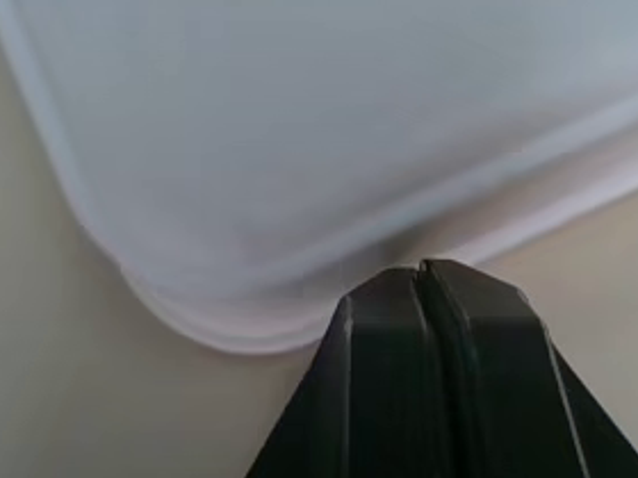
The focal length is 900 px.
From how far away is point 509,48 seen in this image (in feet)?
0.328

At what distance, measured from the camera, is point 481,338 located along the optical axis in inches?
2.73

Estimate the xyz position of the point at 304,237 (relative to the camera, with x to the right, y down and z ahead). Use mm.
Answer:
(-1, 0, 91)

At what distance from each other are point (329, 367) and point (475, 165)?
35mm

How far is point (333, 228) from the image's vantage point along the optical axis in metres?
0.091

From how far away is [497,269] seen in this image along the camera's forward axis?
10.2 cm

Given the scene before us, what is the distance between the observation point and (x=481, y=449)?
2.39 inches

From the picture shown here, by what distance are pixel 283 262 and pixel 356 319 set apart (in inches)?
0.71

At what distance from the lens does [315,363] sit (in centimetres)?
7.4

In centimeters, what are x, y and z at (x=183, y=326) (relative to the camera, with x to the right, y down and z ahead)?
(-1.5, 1.0, 10.1)

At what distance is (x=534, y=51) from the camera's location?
0.100 m

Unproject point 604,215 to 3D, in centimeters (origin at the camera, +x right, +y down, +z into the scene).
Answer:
(3.5, -0.3, 10.7)

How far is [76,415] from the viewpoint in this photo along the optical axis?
0.331 feet

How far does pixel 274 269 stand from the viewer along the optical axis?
9.0cm
